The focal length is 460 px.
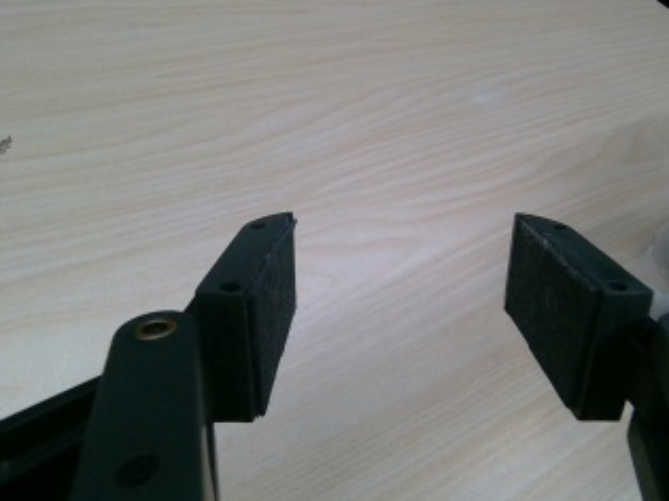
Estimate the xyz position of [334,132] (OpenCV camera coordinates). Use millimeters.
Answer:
(1, -79, 310)

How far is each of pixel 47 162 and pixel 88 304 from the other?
97mm

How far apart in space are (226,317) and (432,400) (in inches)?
6.24

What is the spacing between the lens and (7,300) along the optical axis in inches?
8.56

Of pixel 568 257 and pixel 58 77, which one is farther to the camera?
pixel 58 77

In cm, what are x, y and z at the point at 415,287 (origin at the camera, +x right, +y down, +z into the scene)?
(4.4, 2.0, 24.7)

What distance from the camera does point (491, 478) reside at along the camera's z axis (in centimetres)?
19.5

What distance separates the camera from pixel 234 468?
187 millimetres

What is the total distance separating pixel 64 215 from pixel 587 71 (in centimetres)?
43.2

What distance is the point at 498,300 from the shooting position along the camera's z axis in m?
0.248

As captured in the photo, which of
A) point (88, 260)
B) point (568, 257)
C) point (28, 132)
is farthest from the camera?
point (28, 132)

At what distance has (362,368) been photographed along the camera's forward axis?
0.217m

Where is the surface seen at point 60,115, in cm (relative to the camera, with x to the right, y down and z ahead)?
(-16.2, -8.0, 28.7)

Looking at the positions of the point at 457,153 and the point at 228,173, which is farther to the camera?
the point at 457,153

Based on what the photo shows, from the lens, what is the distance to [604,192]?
31.2 cm

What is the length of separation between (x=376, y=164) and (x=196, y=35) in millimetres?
176

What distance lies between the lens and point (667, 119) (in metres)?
0.379

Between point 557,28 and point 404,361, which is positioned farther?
point 557,28

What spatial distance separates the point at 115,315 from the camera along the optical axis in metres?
0.219

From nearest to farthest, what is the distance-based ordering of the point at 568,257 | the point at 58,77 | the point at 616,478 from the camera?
the point at 568,257 < the point at 616,478 < the point at 58,77

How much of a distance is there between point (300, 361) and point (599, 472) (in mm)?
147

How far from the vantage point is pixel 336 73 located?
1.147ft

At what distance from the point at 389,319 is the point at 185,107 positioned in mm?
192
